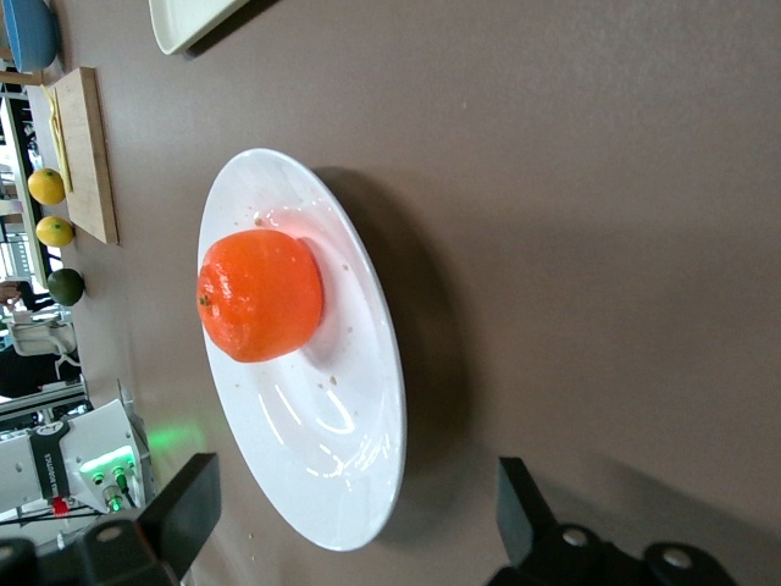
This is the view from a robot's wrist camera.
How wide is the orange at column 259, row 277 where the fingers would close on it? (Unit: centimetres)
around 6.8 centimetres

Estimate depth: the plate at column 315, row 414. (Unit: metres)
around 0.306 metres

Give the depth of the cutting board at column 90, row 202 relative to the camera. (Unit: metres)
around 0.726 metres

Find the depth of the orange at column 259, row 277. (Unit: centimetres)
around 24.6 centimetres

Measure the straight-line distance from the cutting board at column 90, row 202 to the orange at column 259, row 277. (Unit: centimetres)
around 63.8 centimetres

